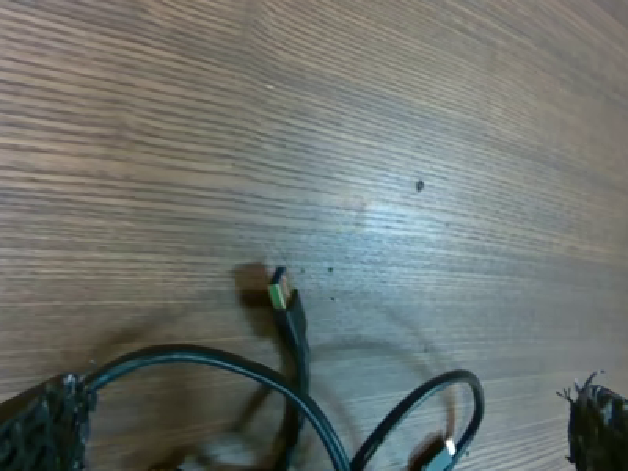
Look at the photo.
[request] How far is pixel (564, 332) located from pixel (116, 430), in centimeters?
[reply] The distance of pixel (564, 332) from pixel (116, 430) is about 29.3 centimetres.
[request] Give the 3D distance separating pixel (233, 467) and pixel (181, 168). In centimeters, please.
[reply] Pixel (181, 168) lies at a distance from pixel (233, 467) of about 12.3 centimetres.
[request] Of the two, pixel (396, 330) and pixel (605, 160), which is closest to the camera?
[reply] Looking at pixel (396, 330) and pixel (605, 160), what sits nearer the lens is pixel (396, 330).
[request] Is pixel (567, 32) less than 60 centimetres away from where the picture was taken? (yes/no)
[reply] Yes
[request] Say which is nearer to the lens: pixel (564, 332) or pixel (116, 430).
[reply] Pixel (564, 332) and pixel (116, 430) differ in depth, and the closer of them is pixel (116, 430).
